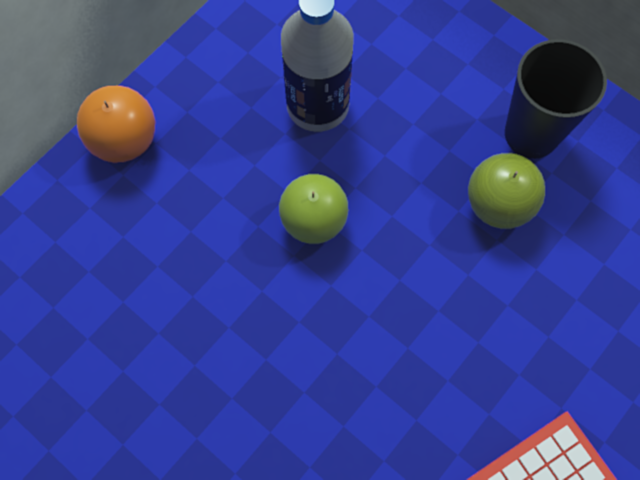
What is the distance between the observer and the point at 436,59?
2.864 ft

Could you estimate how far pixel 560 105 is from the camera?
818mm

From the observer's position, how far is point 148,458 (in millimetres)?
732

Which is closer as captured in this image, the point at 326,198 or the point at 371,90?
the point at 326,198

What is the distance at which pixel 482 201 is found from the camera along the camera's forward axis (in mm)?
762

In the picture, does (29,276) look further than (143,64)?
No

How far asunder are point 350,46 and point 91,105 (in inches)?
10.21

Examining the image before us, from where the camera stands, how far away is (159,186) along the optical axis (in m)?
0.82

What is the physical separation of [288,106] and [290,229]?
14.5 cm

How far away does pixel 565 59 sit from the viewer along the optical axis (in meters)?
0.77

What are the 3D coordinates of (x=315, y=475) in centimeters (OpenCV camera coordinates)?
(-0.4, 21.5, 72.6)

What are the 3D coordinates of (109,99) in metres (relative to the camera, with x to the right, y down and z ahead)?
(-0.205, -0.137, 0.777)

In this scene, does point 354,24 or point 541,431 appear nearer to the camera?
point 541,431

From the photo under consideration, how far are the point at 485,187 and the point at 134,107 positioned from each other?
349 millimetres

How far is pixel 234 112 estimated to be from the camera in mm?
852

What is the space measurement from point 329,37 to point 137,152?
0.23 m

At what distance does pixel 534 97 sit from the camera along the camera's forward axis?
32.51 inches
